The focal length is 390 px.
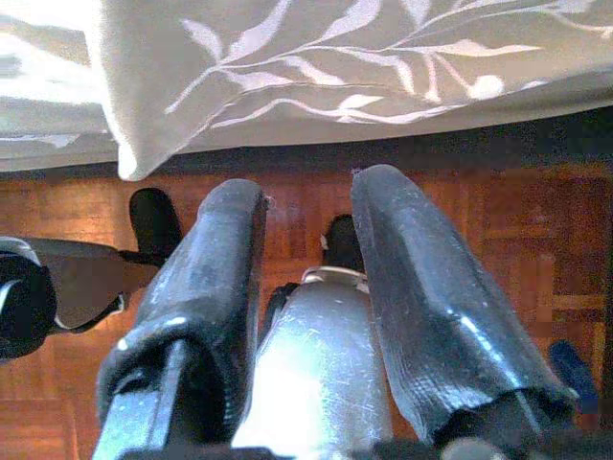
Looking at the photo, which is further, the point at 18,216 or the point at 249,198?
the point at 18,216

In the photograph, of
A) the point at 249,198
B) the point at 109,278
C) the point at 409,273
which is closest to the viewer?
the point at 409,273

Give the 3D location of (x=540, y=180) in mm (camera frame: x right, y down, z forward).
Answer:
(400, -75, 646)

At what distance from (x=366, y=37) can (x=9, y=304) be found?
1.079ft

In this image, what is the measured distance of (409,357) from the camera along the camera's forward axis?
63mm

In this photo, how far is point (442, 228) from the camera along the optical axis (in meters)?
0.066

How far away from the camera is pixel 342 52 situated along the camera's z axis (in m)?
0.174

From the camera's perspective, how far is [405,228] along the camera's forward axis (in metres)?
0.067

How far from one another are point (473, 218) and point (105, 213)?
0.653 meters

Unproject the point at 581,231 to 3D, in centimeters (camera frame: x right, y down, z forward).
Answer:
(47.5, 1.2, 65.1)

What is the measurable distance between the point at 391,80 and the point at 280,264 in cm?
51.6

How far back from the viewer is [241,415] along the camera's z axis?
69 mm

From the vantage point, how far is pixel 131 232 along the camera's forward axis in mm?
695

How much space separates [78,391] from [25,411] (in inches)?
4.59

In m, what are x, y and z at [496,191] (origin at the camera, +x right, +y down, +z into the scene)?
(0.329, -0.057, 0.655)

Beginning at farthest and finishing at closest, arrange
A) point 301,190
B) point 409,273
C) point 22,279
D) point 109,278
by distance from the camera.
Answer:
point 301,190, point 109,278, point 22,279, point 409,273

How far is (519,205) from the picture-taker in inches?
25.80

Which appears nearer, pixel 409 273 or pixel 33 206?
pixel 409 273

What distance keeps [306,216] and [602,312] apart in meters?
0.542

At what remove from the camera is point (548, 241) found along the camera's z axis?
2.156ft

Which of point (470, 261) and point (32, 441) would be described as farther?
point (32, 441)

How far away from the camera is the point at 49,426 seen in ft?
2.466

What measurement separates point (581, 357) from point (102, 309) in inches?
30.66
